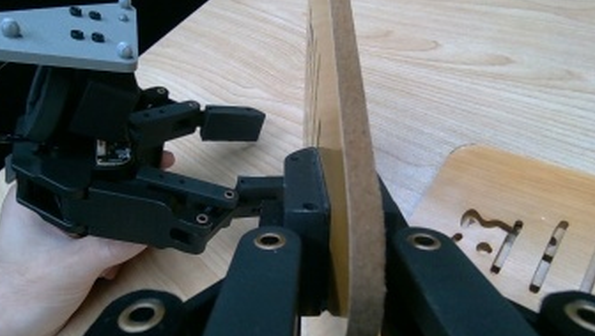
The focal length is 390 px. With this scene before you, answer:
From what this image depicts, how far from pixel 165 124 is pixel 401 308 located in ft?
0.60

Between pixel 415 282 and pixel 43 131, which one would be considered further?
pixel 43 131

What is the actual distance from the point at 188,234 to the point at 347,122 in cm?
12.1

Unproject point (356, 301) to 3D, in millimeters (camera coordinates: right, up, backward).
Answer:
(10, -23, -66)

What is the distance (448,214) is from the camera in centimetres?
18.4

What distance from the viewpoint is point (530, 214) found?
17.1 centimetres

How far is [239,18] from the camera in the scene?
0.40 meters

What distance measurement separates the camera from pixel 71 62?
0.449ft

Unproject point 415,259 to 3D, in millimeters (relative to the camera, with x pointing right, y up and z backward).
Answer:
(21, -16, -70)

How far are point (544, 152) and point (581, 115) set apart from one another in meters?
0.03

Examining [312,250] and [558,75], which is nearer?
[312,250]

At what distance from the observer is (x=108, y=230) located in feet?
0.56

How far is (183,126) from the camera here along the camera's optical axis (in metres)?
0.23

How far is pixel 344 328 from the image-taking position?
69 millimetres

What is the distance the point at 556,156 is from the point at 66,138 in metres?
0.23

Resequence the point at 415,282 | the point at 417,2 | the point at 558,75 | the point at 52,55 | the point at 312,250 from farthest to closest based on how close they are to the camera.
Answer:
the point at 417,2
the point at 558,75
the point at 52,55
the point at 312,250
the point at 415,282

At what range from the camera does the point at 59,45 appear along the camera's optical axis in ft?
0.45

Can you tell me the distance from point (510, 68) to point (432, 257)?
0.21m

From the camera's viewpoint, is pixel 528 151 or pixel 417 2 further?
pixel 417 2

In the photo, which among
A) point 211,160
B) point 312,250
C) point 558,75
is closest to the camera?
point 312,250

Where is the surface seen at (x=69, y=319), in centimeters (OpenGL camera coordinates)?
(-14.0, -9.3, -23.3)

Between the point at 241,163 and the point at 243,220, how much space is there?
0.155 ft

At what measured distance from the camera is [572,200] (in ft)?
0.56
